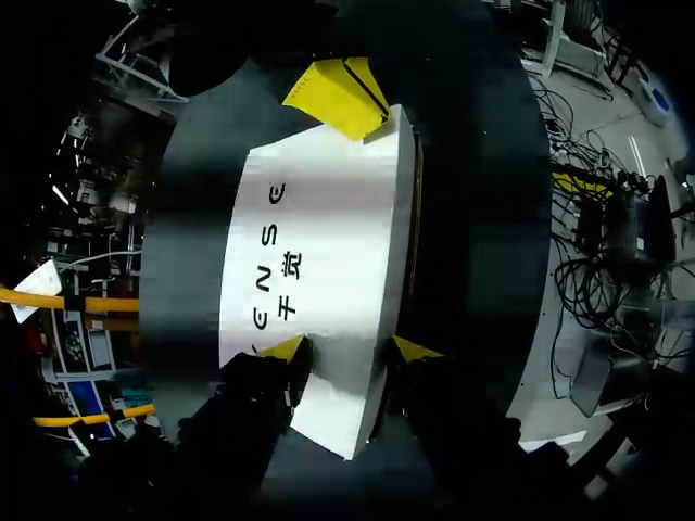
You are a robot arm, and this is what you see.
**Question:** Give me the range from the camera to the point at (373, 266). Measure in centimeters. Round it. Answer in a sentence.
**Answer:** The point at (373, 266) sits 9 centimeters from the camera.

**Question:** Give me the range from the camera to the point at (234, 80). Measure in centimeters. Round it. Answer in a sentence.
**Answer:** The point at (234, 80) sits 29 centimeters from the camera.

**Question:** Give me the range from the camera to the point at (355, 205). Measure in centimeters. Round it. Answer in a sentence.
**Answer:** The point at (355, 205) sits 10 centimeters from the camera.

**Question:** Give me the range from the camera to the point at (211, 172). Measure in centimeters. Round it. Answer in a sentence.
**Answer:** The point at (211, 172) sits 26 centimeters from the camera.

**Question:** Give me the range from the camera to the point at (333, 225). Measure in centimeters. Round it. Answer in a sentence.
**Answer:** The point at (333, 225) sits 11 centimeters from the camera.

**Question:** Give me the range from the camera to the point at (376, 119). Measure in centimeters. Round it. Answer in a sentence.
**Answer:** The point at (376, 119) sits 8 centimeters from the camera.

